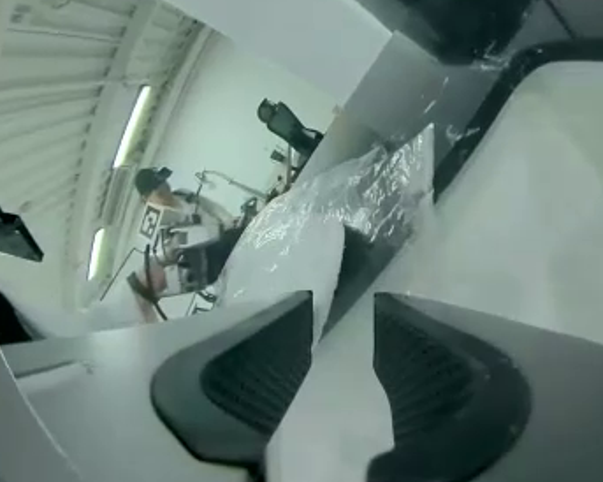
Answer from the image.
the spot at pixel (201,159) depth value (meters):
4.092
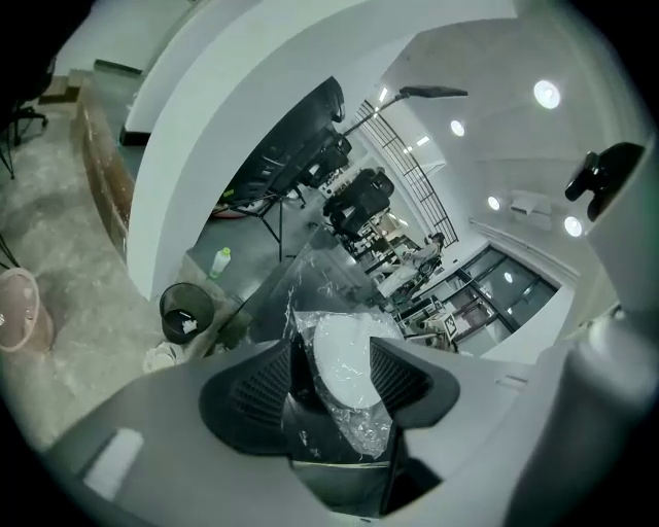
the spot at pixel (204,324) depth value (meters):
0.541
